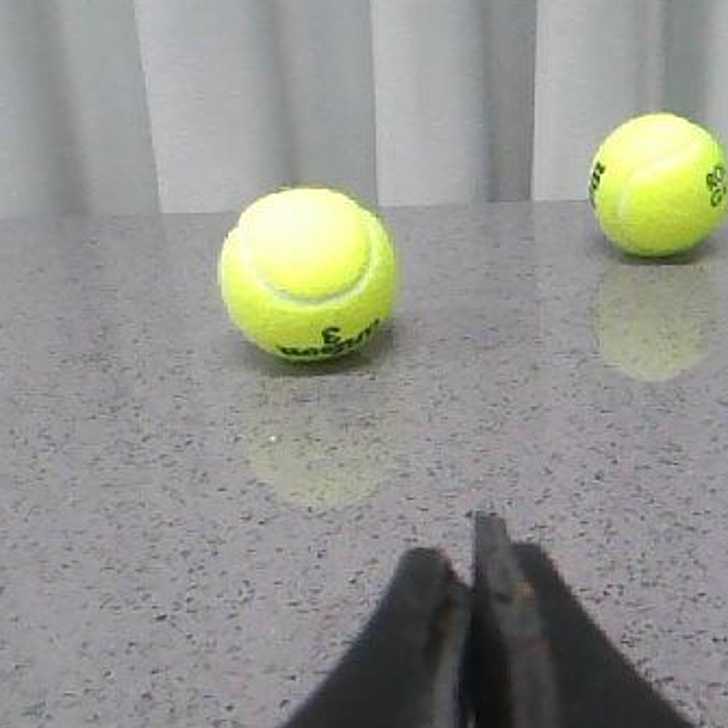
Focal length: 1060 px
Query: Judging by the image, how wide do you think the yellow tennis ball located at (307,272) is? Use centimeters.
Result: 6.9 cm.
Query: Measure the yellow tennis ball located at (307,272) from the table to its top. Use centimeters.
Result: 6.5 cm.
